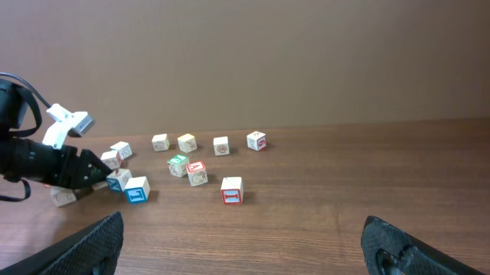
**Question:** If the hand keeps moving straight where it points, how far until the fingertips are level with the green-faced cube at 178,163? Answer in cm. Reply in plain English.
**Answer:** Estimated 32.6 cm.

**Question:** After going 56 cm forward, am I still short of the red-faced cube at 196,168? Yes or no?
**Answer:** no

**Question:** Find the left/right offset of the green-faced cube at 178,163 relative to the tips of the gripper. Answer in cm. Reply in plain English.
**Answer:** Estimate: 12.2 cm to the left.

**Question:** Is the red-faced cube at 196,168 leftwards compared to the claw? Yes or no?
**Answer:** yes

